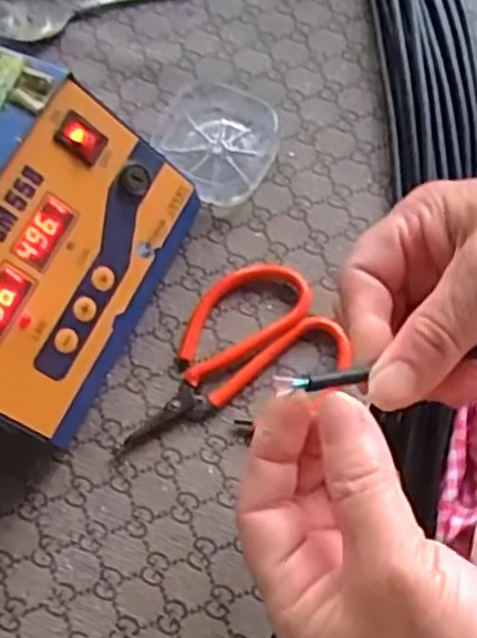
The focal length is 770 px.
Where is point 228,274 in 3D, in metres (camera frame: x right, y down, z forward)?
(-0.005, -0.022, 0.380)

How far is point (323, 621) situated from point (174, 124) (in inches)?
10.92

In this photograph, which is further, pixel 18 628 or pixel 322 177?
pixel 322 177

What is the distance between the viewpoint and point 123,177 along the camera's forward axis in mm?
346

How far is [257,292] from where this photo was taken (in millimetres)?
376

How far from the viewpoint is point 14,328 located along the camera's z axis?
321mm

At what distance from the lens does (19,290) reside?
32.3cm

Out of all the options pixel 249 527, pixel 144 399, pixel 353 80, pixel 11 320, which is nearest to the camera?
pixel 249 527

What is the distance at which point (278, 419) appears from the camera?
0.244 m

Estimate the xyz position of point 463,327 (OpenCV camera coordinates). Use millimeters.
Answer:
(71, 3, 240)

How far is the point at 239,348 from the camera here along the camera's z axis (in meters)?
0.361

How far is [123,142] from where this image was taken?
0.345 metres

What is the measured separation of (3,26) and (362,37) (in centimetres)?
19.5

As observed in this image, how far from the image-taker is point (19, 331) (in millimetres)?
322

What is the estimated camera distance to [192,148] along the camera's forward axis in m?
0.402

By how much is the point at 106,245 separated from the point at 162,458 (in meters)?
0.098

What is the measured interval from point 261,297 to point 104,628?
162mm

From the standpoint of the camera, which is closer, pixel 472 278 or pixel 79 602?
pixel 472 278

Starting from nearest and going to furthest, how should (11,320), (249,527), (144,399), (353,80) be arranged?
(249,527)
(11,320)
(144,399)
(353,80)

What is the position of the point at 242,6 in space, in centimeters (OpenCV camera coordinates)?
(0.3, -17.3, 42.8)

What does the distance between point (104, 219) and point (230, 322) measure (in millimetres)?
77

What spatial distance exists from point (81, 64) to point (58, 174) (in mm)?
123

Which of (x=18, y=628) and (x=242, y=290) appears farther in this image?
(x=242, y=290)
